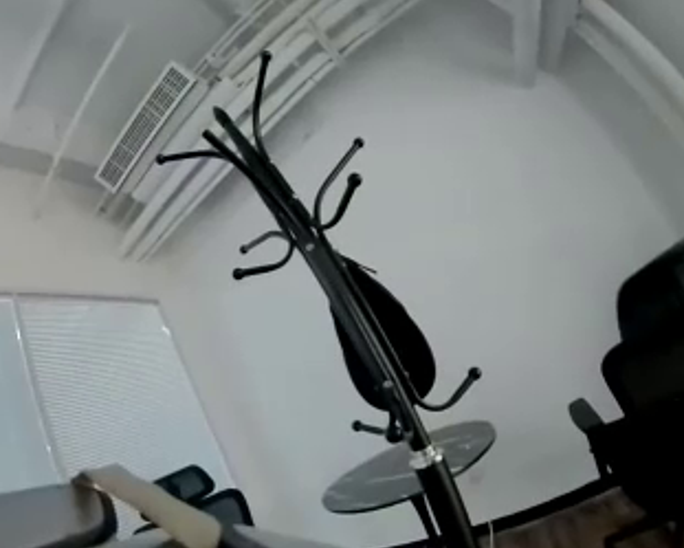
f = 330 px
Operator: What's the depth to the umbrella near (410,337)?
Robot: 557 millimetres.
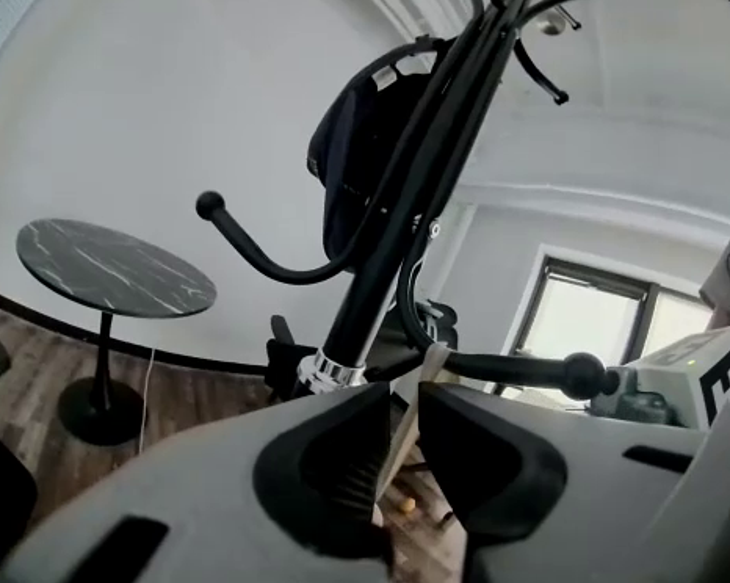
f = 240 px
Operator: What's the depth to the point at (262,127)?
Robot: 1172 millimetres.
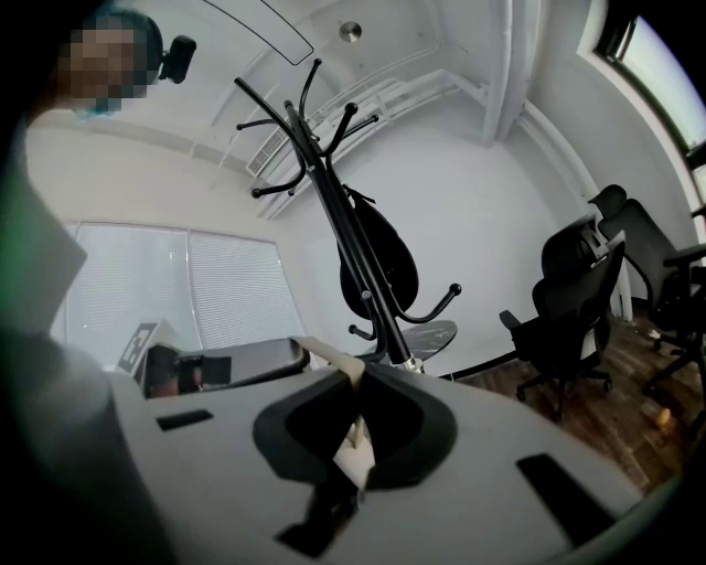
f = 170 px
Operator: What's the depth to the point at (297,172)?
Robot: 1684 millimetres.
